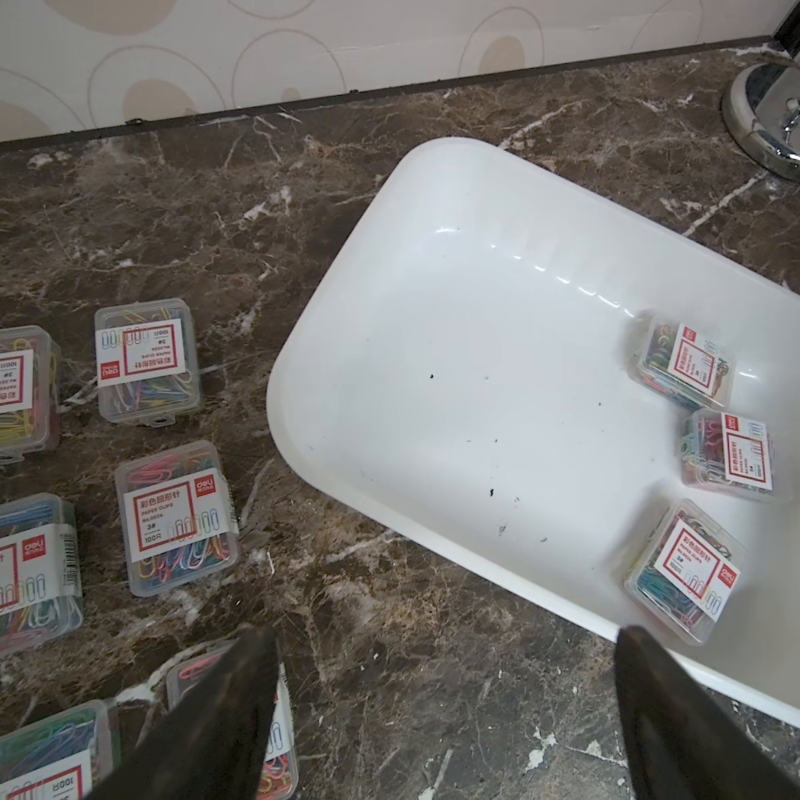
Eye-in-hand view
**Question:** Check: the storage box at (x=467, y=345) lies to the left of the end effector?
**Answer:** no

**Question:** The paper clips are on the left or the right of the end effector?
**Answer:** With respect to the fingers, the paper clips are located on the right.

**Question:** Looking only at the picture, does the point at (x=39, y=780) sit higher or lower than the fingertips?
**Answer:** In the picture, the point at (x=39, y=780) appears lower than the fingertips.

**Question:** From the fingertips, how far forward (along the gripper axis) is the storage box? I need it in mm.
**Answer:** In the gripper's forward direction, the gap from the tips to the storage box measures 247 mm.

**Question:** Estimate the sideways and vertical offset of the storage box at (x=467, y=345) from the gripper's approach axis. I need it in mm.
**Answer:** The alignment correction needed for the storage box at (x=467, y=345) in gripper coordinates is 18 mm to the right and 28 mm down.

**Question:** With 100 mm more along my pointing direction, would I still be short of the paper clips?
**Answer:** yes

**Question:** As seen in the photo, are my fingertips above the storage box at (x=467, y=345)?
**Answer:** No.

